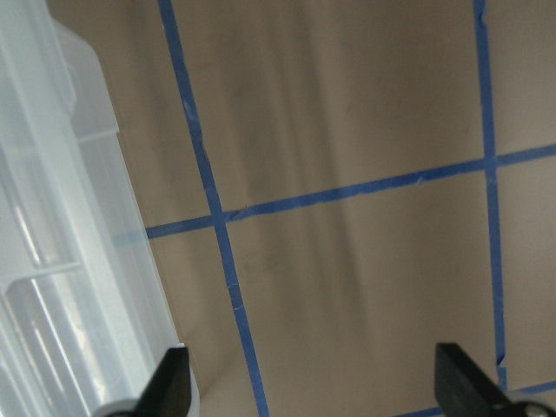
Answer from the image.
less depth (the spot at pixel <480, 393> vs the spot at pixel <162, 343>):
The spot at pixel <480, 393>.
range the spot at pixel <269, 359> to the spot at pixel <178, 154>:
205 mm.
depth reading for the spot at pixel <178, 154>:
327 mm.
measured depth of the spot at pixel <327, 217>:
349 mm.
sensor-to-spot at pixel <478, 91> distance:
331 mm.
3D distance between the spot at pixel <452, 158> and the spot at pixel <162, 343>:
301 mm.
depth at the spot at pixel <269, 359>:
378 mm.
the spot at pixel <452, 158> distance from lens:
343 mm.
